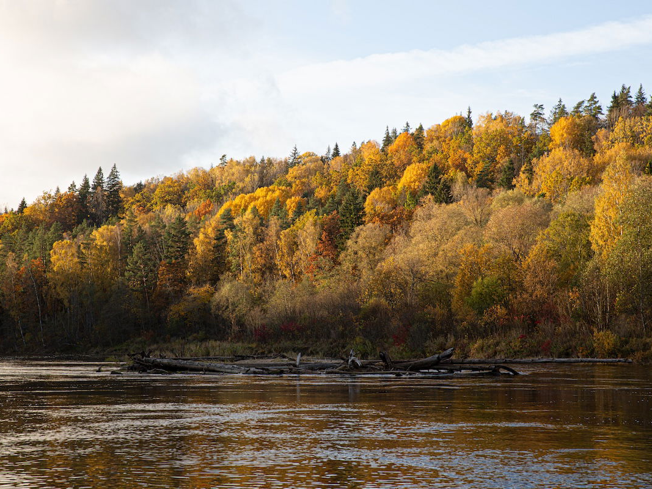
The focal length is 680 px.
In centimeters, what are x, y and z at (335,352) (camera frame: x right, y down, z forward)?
(89, 1053, 6644)

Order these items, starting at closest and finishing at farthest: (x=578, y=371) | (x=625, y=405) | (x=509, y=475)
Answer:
(x=509, y=475)
(x=625, y=405)
(x=578, y=371)

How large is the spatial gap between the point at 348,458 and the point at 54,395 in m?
18.9

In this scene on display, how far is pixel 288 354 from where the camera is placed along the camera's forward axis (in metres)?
66.4

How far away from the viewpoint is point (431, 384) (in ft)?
108

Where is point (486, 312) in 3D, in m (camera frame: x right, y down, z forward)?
(14.46, 6.10, 61.57)

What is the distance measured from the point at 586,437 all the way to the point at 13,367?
173 feet

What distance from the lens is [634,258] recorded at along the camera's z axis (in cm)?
5482

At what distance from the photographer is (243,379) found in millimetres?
38781

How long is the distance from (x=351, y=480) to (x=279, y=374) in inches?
1208

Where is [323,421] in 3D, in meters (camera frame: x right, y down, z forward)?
(-0.07, 5.04, 19.39)

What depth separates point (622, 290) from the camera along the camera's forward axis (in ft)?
182

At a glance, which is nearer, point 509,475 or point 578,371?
point 509,475

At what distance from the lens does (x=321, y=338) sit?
72.2m

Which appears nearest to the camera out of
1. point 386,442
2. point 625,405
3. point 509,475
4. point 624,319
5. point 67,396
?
point 509,475

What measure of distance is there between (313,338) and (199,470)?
6120 cm

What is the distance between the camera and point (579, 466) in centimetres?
1262

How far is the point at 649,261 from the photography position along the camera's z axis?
178 ft

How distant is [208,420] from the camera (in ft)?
64.4

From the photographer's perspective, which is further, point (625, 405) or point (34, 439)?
point (625, 405)

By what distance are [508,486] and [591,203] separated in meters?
70.7

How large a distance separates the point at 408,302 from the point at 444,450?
57866 millimetres

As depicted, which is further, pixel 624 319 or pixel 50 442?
pixel 624 319
